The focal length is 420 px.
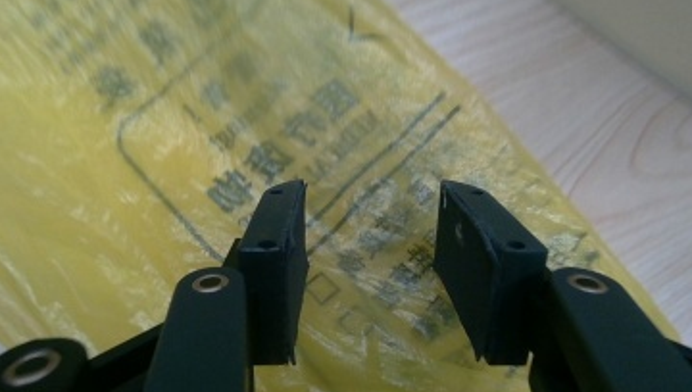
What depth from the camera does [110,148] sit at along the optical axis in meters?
0.121

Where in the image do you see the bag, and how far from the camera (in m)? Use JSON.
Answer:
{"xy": [212, 104], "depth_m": 0.132}

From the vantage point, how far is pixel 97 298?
99 mm

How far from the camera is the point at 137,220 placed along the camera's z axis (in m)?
0.110

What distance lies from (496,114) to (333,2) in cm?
7.4

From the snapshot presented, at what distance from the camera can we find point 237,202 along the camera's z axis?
11.4 cm

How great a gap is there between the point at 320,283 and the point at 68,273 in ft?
0.208

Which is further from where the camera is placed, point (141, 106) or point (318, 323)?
point (141, 106)

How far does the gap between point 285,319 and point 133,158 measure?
7.4 cm

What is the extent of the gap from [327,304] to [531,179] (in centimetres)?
7.8

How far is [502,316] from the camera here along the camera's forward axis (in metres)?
0.077

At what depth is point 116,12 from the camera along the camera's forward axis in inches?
5.87

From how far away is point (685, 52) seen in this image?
167 millimetres

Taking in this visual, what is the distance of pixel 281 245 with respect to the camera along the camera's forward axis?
76mm

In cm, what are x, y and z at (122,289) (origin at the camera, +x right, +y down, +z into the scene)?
(-5.5, 2.3, 10.1)

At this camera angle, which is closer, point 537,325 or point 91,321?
point 537,325

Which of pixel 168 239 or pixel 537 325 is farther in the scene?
pixel 168 239

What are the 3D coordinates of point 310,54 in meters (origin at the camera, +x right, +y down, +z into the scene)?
(-0.013, -0.051, 0.149)
